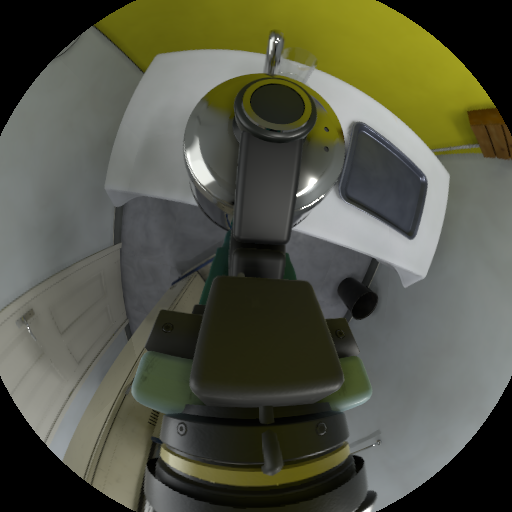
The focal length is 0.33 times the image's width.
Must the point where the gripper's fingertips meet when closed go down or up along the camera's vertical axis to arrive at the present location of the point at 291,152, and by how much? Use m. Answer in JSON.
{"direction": "up", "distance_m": 0.020}

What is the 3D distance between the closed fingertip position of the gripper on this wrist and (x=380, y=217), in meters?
0.394

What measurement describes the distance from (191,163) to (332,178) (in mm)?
73

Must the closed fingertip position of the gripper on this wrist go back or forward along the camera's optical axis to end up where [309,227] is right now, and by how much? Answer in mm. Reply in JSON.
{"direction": "forward", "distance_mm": 210}

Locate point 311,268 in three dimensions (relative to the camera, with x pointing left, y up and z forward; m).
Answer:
(-0.421, -0.095, 1.244)

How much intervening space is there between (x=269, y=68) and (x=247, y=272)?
0.152 m

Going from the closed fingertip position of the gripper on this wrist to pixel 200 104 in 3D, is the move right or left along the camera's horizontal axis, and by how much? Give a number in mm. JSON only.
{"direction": "left", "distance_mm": 25}

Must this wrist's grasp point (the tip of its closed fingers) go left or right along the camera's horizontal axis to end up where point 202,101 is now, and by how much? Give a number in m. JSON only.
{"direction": "left", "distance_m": 0.024}

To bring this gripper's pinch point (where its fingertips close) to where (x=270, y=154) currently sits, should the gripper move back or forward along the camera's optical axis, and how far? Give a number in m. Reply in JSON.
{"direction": "back", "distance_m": 0.115}

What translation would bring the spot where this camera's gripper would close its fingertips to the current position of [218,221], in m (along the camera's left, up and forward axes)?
(0.031, 0.015, -0.014)

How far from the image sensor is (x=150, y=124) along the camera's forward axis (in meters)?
0.279

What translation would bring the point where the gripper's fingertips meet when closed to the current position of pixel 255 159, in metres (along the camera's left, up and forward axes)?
(-0.004, 0.017, -0.114)

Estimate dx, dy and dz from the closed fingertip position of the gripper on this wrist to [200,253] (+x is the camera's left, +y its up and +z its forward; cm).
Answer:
(39.4, 0.1, 101.1)

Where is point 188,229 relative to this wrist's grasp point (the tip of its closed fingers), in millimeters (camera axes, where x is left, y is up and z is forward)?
(469, 169, 953)

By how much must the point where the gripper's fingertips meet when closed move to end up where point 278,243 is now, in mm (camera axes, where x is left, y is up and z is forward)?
(-13, -12, -100)

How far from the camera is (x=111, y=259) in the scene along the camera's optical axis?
1035 mm

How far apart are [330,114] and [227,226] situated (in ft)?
0.409

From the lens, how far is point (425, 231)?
39.0cm

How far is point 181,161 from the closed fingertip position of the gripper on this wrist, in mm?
300

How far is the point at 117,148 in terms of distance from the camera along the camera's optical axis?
28.6 centimetres
